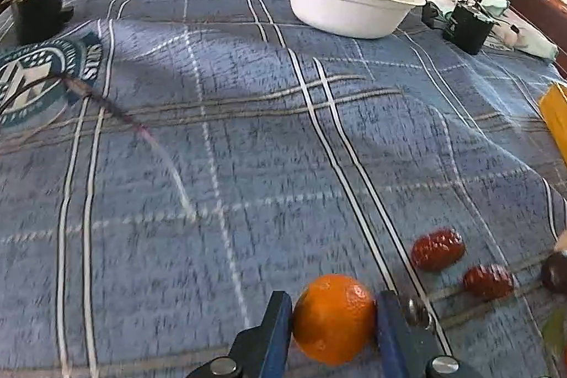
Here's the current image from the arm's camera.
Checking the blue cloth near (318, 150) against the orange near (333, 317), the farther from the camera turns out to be the blue cloth.
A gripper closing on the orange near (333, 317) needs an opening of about 2.7 centimetres.
